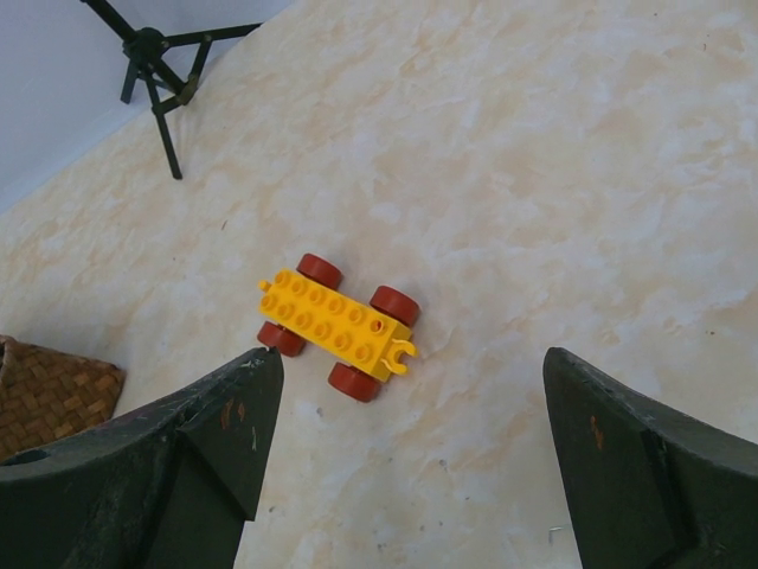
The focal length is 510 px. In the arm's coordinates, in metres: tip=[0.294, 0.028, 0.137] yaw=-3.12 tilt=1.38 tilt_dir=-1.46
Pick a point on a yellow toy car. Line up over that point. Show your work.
Yellow toy car: pixel (335, 323)
Going straight down, the gripper lands at: (524, 438)
Gap right in the image ≈ -0.093 m
Gap up in the image ≈ 0.066 m
Image right, in the arm's axes = (cos(yaw), sin(yaw)) = (cos(-3.12), sin(-3.12)) = (-1.000, -0.022)
Image up, in the arm's axes = (-sin(yaw), cos(yaw)) = (0.022, -1.000)
Move = gap right × image right + gap up × image up = -0.093 × (-1.000, -0.022) + 0.066 × (0.022, -1.000) = (0.094, -0.064) m
Goal = tip + move = (0.294, 0.028) + (0.094, -0.064) = (0.388, -0.036) m
Length of the move = √(0.094² + (-0.064)²) = 0.114 m
Lined up before the move (within 0.02 m)? 0.114 ≥ 0.02, so no
